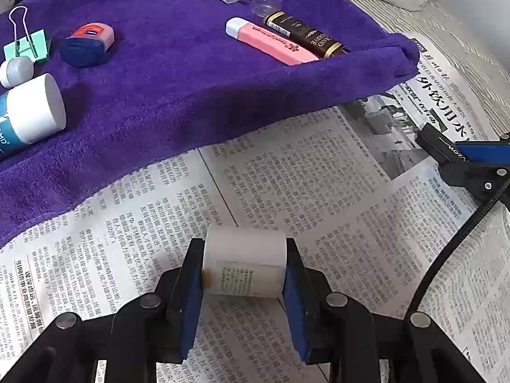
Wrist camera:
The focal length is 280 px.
Is the green binder clip most distant from the left or right edge of the photo?
right
Would a gripper entering from the right border of the photo reach the purple towel at (178, 86) sooner than one entering from the left border?
no
